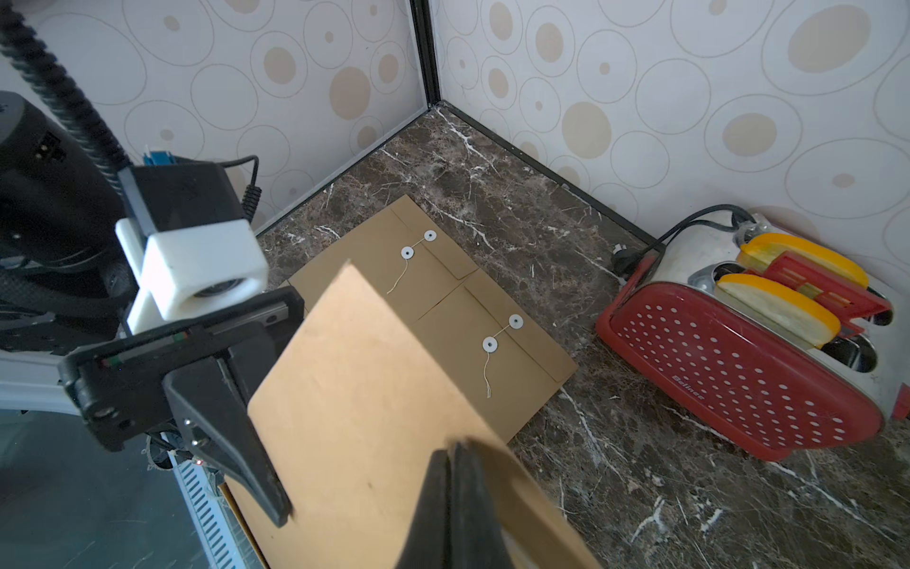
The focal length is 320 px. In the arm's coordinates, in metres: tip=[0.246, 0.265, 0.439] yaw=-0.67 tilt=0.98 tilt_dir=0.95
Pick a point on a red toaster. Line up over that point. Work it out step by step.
Red toaster: at (739, 364)
Spot straight below the gripper: (475, 472)
Gap right in the image ≈ 0.299 m
Gap up in the image ≈ 0.101 m
Image right, in the arm's axes = (cos(yaw), sin(yaw)) = (cos(-0.67), sin(-0.67)) = (0.784, -0.621)
Image up, in the arm's axes = (-sin(yaw), cos(yaw)) = (0.621, 0.784)
Move = gap right × image right + gap up × image up = 0.299 × (0.784, -0.621) + 0.101 × (0.621, 0.784) = (0.297, -0.106) m
Goal = tip + move = (0.246, 0.265) + (0.297, -0.106) = (0.543, 0.159) m
Distance to move = √(0.297² + (-0.106)²) = 0.315 m
Already lined up (within 0.02 m)? 0.315 ≥ 0.02, so no
